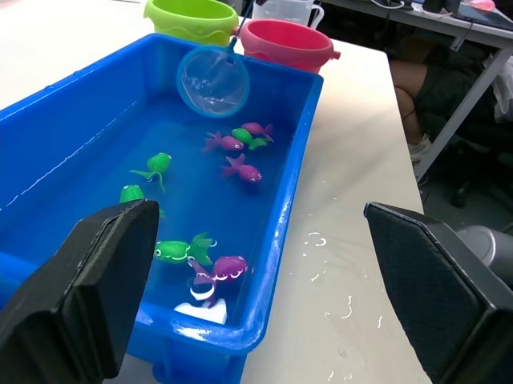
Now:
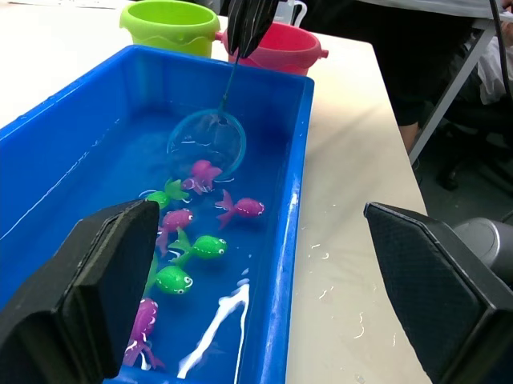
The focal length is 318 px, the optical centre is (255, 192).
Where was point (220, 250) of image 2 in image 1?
moved
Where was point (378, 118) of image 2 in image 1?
[386, 124]
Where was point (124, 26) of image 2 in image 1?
[148, 15]
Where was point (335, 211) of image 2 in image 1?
[334, 204]
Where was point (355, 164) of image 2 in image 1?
[358, 163]
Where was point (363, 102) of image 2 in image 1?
[372, 108]
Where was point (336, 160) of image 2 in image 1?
[340, 158]
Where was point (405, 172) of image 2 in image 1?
[407, 175]
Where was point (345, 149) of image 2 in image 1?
[351, 149]
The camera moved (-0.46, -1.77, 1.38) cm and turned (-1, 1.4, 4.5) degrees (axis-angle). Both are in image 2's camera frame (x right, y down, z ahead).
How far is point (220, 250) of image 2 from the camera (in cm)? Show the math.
In image 1: it moved, so can't triangulate
Depth: about 21.5 cm
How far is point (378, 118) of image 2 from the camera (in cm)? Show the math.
In image 1: (386, 124)
Lens distortion: small
With the camera's turn undone = (386, 124) rotated by (1, -1.4, -4.5) degrees = (372, 109)
Disparity in y = 109 - 118 = -9 px, too small to triangulate
Depth: about 45.4 cm
